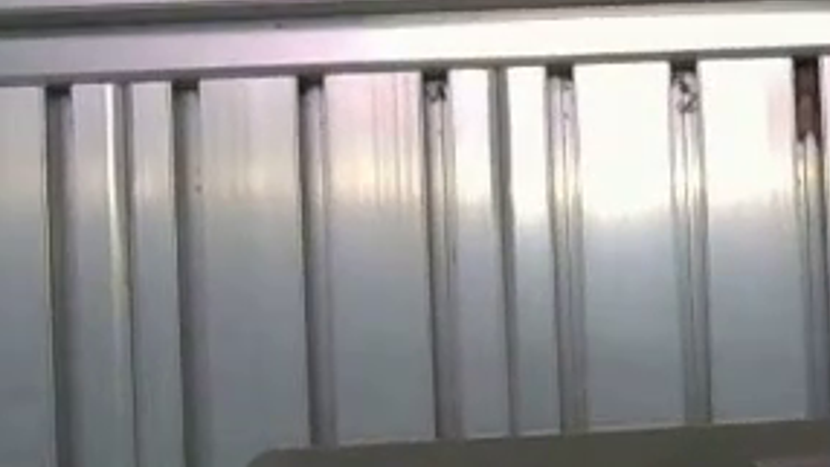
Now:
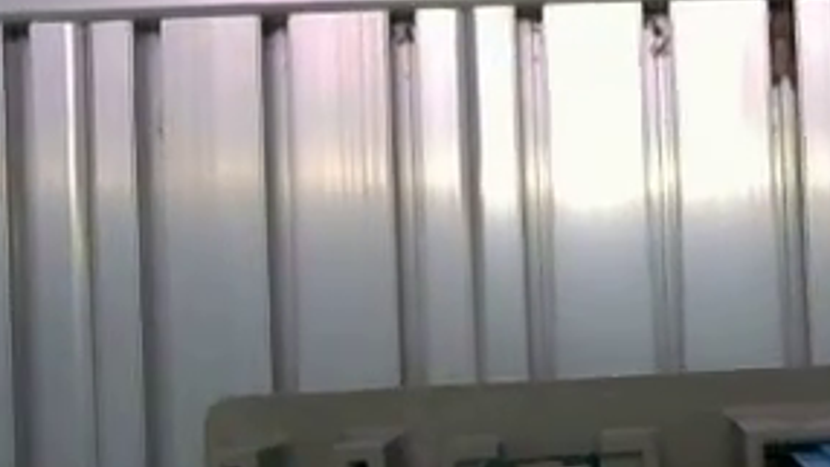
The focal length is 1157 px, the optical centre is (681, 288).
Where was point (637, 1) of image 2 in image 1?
[665, 60]
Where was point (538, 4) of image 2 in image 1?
[568, 63]
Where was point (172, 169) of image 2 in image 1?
[211, 224]
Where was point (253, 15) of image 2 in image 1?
[290, 76]
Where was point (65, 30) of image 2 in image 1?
[106, 91]
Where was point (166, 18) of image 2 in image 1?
[204, 79]
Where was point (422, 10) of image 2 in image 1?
[454, 70]
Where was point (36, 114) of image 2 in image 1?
[77, 173]
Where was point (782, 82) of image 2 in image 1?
[807, 137]
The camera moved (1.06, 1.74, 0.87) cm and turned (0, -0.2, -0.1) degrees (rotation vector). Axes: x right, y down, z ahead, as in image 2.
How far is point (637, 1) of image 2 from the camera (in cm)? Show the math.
In image 1: (665, 60)
Lens distortion: small
Corrected for the turn = (665, 60) rotated by (0, 0.2, 0.1) degrees = (669, 60)
Parallax in y = 60 - 1 = 59 px
Pixels from centre = 60 - 288 = -228 px
Depth = (focal length × move down - pixels from centre × move ahead) / parallax = (1157 × 1.74 - (-228) × 0.87) / 59 = (2013.18 - (-198.36)) / 59 = 2211.54 / 59 = 37.5 cm
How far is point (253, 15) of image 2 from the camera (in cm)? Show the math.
In image 1: (290, 76)
Lens distortion: small
Corrected for the turn = (290, 76) rotated by (0, 0.2, 0.1) degrees = (295, 76)
Parallax in y = 76 - 15 = 61 px
Pixels from centre = 76 - 288 = -212 px
Depth = (focal length × move down - pixels from centre × move ahead) / parallax = (1157 × 1.74 - (-212) × 0.87) / 61 = (2013.18 - (-184.44)) / 61 = 2197.62 / 61 = 36.0 cm
